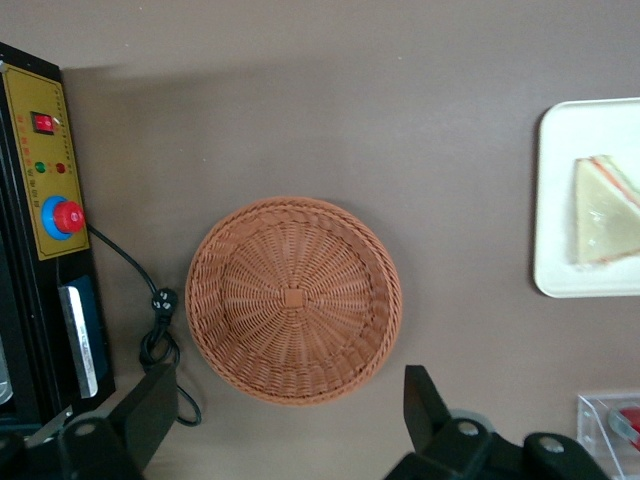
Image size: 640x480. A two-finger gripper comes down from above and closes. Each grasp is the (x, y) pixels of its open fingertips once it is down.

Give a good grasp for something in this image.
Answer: [[149, 320], [176, 331]]

